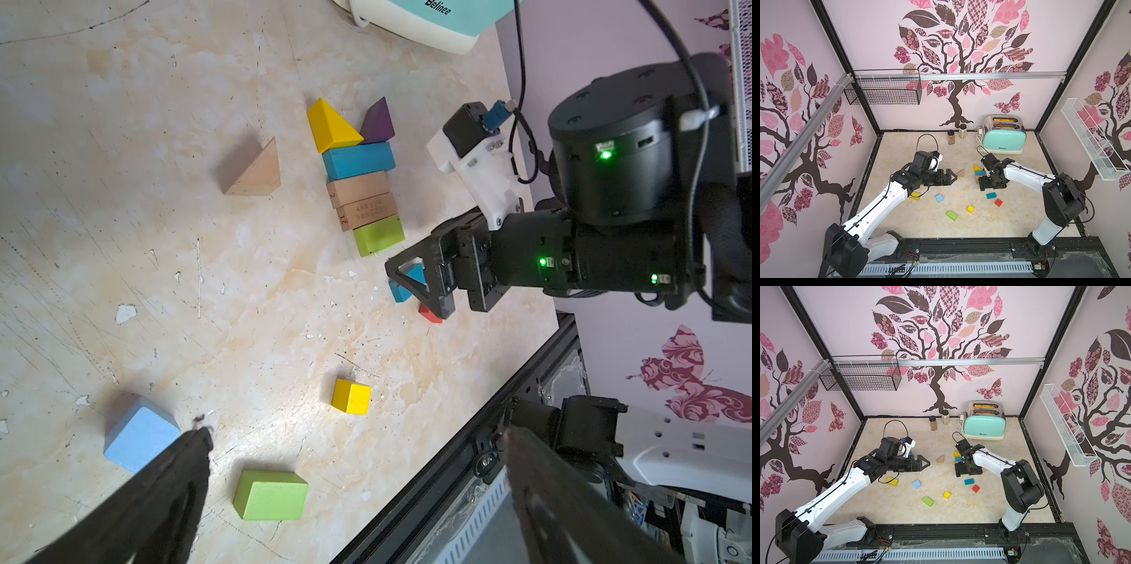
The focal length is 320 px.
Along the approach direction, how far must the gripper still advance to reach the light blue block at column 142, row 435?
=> Looks like 6.8 cm.
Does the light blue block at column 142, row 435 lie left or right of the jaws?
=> I'm going with left.
